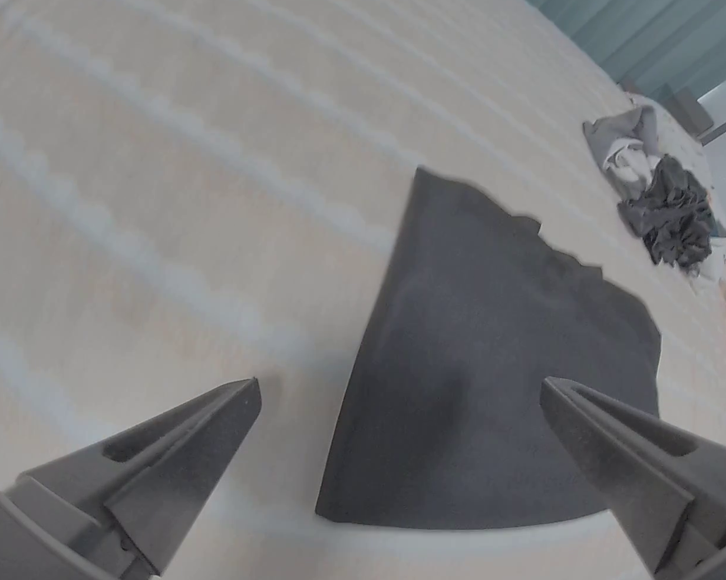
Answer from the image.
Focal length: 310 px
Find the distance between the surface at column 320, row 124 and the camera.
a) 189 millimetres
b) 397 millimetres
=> a
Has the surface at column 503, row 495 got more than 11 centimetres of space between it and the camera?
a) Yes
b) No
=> a
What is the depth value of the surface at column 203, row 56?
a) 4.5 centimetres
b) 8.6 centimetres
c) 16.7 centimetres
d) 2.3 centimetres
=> c
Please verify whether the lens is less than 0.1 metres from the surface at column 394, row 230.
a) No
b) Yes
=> a
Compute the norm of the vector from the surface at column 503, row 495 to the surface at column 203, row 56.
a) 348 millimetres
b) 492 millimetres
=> a
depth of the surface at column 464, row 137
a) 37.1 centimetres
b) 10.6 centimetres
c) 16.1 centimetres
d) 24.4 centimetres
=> d
